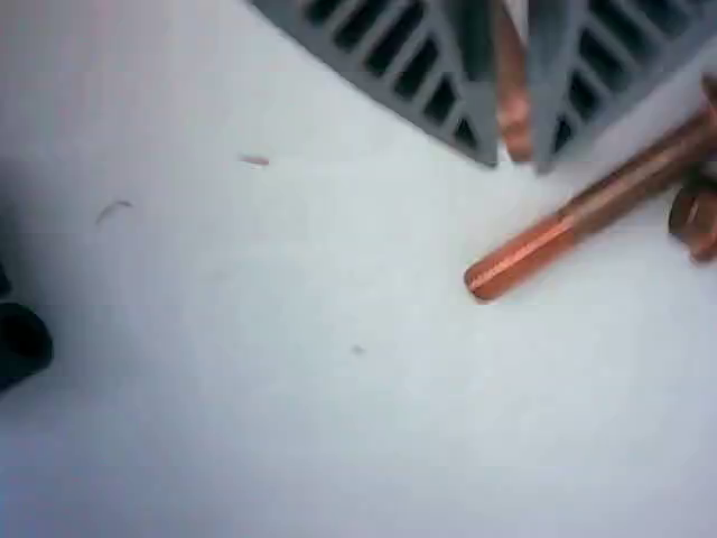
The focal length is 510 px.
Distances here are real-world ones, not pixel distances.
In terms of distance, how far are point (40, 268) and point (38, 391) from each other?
0.179 feet

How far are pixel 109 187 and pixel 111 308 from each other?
6.0 centimetres

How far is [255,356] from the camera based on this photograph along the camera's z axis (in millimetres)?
234

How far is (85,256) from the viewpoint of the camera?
23.6 cm

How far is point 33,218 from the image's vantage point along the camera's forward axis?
0.780 ft

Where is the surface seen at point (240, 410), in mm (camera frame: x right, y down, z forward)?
(-47, 66, 226)

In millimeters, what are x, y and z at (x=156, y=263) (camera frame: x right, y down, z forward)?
(-89, 1, 240)

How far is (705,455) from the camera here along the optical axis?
0.25 metres

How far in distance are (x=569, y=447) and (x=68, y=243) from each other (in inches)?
9.95

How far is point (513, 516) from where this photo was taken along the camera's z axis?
0.23 meters

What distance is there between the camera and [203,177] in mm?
257

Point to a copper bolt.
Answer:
(511, 90)

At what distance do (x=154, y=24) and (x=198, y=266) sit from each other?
13.8cm

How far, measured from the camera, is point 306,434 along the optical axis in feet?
0.75

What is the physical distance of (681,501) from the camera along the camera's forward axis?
0.24 metres
